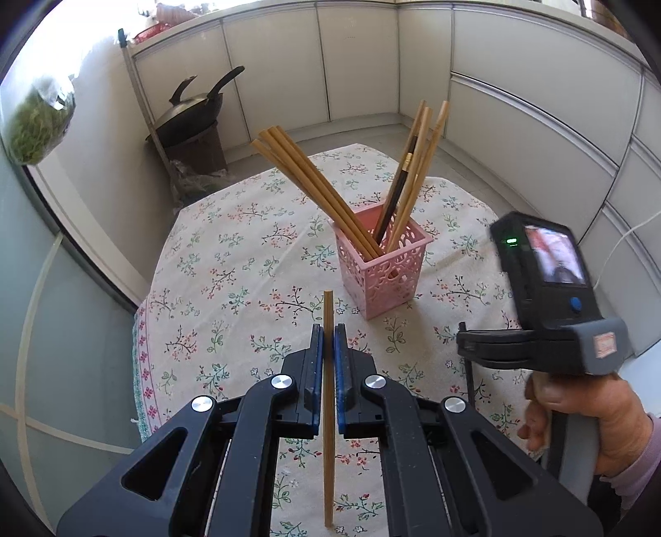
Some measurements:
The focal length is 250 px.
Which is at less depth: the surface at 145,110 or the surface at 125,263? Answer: The surface at 125,263.
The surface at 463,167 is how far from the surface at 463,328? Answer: Approximately 952 millimeters.
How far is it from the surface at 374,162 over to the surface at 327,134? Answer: Approximately 848 millimeters.
